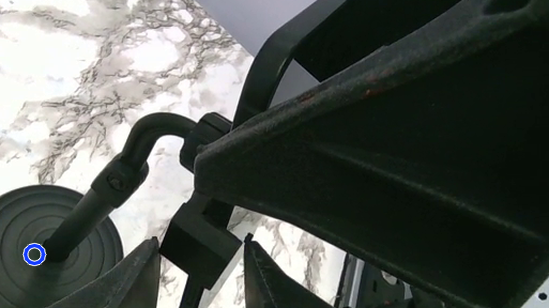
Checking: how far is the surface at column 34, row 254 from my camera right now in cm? ~29.8 centimeters
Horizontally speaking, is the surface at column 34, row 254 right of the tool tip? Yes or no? No
